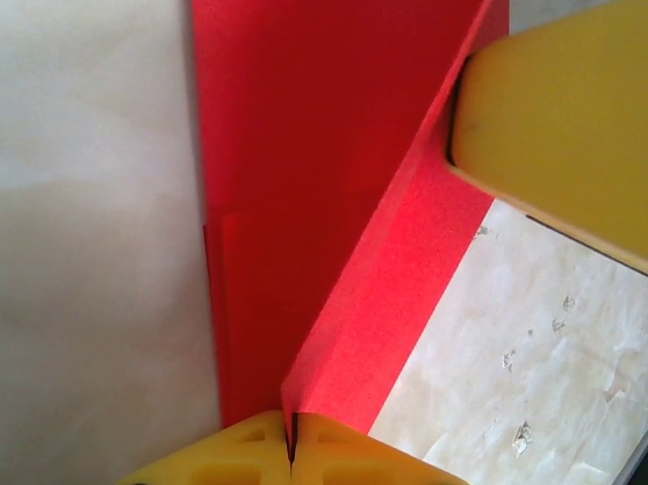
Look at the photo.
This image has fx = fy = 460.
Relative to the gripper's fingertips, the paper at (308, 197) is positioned 0.2 cm right, 5.0 cm up and 0.3 cm forward.
